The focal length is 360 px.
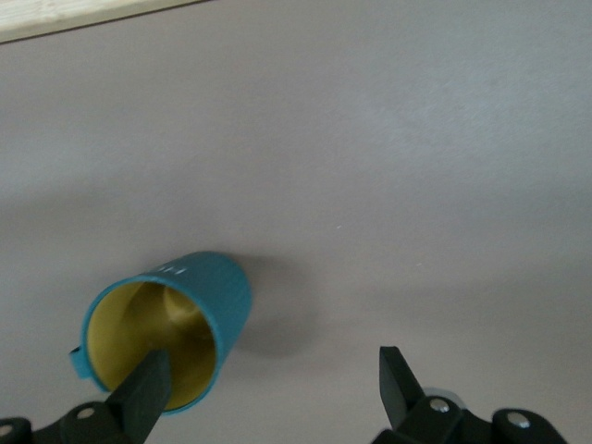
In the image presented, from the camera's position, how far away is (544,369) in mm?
274

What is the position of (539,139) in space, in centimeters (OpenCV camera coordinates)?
(17.5, -6.1, 25.7)

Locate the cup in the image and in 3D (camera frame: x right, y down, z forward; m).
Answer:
(171,325), at (-0.098, 0.079, 0.276)

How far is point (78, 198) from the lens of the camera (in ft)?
0.930

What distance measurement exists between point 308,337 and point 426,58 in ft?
0.745

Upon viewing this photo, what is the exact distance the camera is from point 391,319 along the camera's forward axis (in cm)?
27.8

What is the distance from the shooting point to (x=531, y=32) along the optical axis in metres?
0.250

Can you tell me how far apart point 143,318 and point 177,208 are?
85 mm

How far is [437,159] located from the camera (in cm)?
26.3

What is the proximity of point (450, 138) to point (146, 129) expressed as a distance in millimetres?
229

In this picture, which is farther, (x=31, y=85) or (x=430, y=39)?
(x=31, y=85)

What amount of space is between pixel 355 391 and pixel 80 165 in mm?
283

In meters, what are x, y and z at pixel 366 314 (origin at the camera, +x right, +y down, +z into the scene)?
(0.053, 0.071, 0.278)

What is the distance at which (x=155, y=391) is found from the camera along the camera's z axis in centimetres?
13.5

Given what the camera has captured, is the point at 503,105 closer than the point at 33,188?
Yes

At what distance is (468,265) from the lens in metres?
0.270

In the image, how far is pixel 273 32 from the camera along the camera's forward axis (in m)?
0.261

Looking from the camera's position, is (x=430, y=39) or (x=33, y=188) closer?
(x=430, y=39)
